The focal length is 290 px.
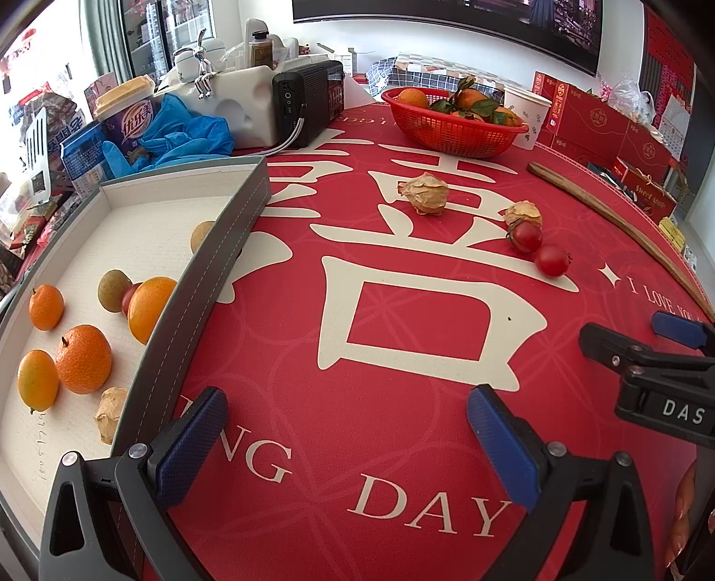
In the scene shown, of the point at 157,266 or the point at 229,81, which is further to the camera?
the point at 229,81

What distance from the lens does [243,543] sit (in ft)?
0.230

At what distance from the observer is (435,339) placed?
0.131 m

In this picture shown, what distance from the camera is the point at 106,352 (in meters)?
0.103

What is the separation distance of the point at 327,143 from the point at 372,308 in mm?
227

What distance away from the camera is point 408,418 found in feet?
0.352

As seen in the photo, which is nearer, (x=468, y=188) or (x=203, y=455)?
(x=203, y=455)

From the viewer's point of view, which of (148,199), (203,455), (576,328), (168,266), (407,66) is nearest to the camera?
(203,455)

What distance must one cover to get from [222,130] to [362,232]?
7.55 inches

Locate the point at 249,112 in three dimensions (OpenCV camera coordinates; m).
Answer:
(-0.110, -0.189, 0.241)

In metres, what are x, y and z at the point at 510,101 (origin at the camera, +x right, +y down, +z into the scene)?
(0.208, -0.258, 0.281)

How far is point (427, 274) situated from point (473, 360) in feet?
0.183

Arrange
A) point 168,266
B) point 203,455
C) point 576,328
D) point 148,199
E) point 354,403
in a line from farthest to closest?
1. point 148,199
2. point 168,266
3. point 576,328
4. point 354,403
5. point 203,455

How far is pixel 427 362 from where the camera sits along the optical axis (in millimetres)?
123

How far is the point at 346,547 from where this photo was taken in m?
0.073

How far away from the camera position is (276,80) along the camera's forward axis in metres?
0.215

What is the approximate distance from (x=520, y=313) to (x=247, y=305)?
0.149m

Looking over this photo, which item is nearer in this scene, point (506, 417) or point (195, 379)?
point (506, 417)

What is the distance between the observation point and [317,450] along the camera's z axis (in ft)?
0.323

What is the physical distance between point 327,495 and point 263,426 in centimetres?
3.9

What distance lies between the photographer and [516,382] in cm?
11.5

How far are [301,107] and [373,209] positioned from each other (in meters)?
0.144

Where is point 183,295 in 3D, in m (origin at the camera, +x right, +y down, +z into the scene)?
(-0.078, 0.001, 0.110)
